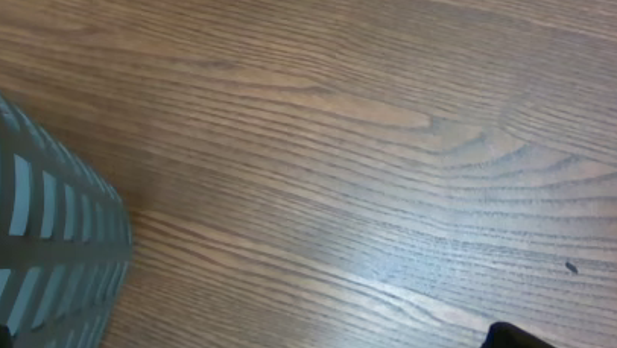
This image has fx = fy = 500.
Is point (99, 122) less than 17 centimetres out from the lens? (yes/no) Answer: no
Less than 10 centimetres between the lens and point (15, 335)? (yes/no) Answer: no
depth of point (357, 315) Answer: 34.2 centimetres
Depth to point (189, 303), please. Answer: 33.9 centimetres
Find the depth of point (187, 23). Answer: 37.5 centimetres
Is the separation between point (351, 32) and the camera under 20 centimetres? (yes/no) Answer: no
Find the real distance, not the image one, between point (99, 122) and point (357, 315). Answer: 23.5 centimetres
